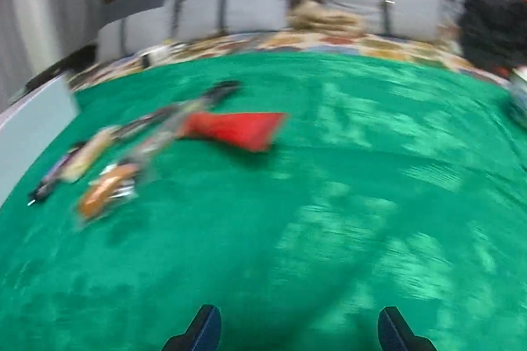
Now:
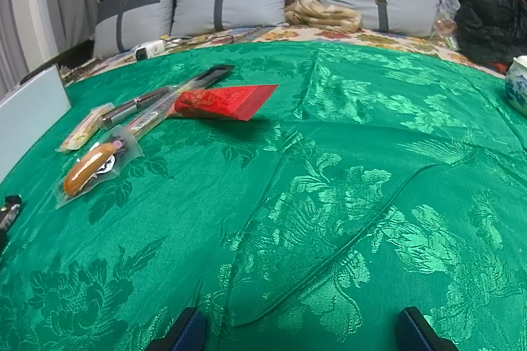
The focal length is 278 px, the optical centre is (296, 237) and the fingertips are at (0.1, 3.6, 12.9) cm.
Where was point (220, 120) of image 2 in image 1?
[230, 146]
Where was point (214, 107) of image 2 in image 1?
[225, 135]
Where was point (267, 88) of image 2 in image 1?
[275, 116]
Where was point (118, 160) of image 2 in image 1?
[133, 184]
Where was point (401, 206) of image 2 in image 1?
[401, 234]
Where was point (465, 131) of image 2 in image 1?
[465, 153]
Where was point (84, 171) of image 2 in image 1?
[100, 194]
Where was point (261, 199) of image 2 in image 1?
[270, 229]
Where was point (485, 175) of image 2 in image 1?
[482, 200]
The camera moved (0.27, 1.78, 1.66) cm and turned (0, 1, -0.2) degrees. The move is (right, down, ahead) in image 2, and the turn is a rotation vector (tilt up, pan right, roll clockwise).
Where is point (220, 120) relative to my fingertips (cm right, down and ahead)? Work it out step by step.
Match in image 1: (230, 146)
Lens distortion: too large to triangulate
Depth ~ 23.3 cm
Right of the camera ~ -7.0 cm
Down from the camera ~ -10.7 cm
Offset = (right, down, depth) - fingertips = (-7.0, -10.7, 23.3) - (0.1, 3.6, 12.9) = (-7.1, -14.3, 10.4) cm
Would closing now pinch that exact spot? no
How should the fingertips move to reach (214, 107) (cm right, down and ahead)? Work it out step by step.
Match in image 1: (225, 135)
Lens distortion: too large to triangulate
Depth ~ 19.4 cm
Right of the camera ~ -6.4 cm
Down from the camera ~ -10.2 cm
Offset = (right, down, depth) - fingertips = (-6.4, -10.2, 19.4) - (0.1, 3.6, 12.9) = (-6.5, -13.8, 6.5) cm
Would closing now pinch that exact spot? no
